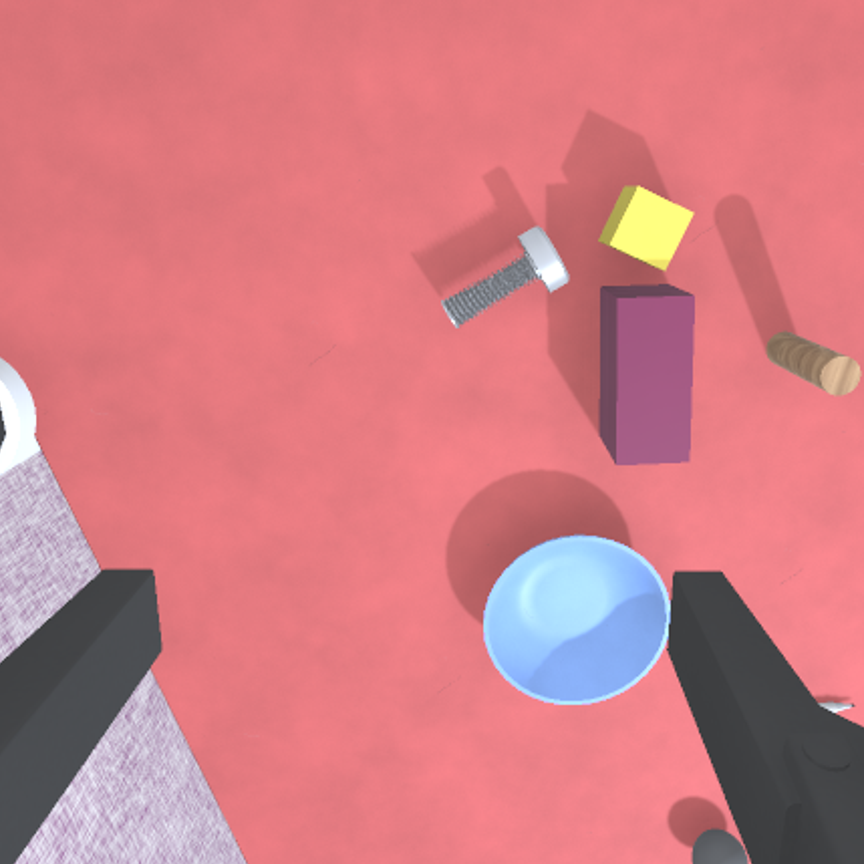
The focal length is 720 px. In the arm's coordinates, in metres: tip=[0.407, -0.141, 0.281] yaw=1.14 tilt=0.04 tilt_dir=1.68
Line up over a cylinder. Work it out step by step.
Cylinder: pixel (814, 363)
Spot straight below the gripper: (449, 308)
Offset right in the image ≈ 0.204 m
Offset up in the image ≈ -0.022 m
Image right, in the arm's axes = (cos(yaw), sin(yaw)) = (cos(1.14), sin(1.14)) = (0.418, 0.909)
Image up, in the arm's axes = (-sin(yaw), cos(yaw)) = (-0.909, 0.418)
Move = offset right × image right + offset up × image up = 0.204 × (0.418, 0.909) + (-0.022) × (-0.909, 0.418) = (0.105, 0.176) m
New position = tip + move = (0.407, -0.141) + (0.105, 0.176) = (0.512, 0.035) m
Length of the move = √(0.105² + 0.176²) = 0.205 m
Lined up before the move (within 0.02 m)? 0.205 ≥ 0.02, so no
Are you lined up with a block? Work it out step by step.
Block: pixel (647, 373)
Spot straight below the gripper: (449, 308)
Offset right in the image ≈ 0.112 m
Offset up in the image ≈ -0.031 m
Image right, in the arm's axes = (cos(yaw), sin(yaw)) = (cos(1.14), sin(1.14)) = (0.418, 0.909)
Image up, in the arm's axes = (-sin(yaw), cos(yaw)) = (-0.909, 0.418)
Move = offset right × image right + offset up × image up = 0.112 × (0.418, 0.909) + (-0.031) × (-0.909, 0.418) = (0.075, 0.089) m
New position = tip + move = (0.407, -0.141) + (0.075, 0.089) = (0.482, -0.052) m
Length of the move = √(0.075² + 0.089²) = 0.116 m
Lined up (within 0.02 m)? 0.116 ≥ 0.02, so no
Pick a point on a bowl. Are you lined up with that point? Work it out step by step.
Bowl: pixel (577, 619)
Spot straight below the gripper: (449, 308)
Offset right in the image ≈ 0.088 m
Offset up in the image ≈ -0.217 m
Image right, in the arm's axes = (cos(yaw), sin(yaw)) = (cos(1.14), sin(1.14)) = (0.418, 0.909)
Image up, in the arm's axes = (-sin(yaw), cos(yaw)) = (-0.909, 0.418)
Move = offset right × image right + offset up × image up = 0.088 × (0.418, 0.909) + (-0.217) × (-0.909, 0.418) = (0.234, -0.011) m
New position = tip + move = (0.407, -0.141) + (0.234, -0.011) = (0.641, -0.152) m
Length of the move = √(0.234² + (-0.011)²) = 0.234 m
Lined up (within 0.02 m)? 0.234 ≥ 0.02, so no
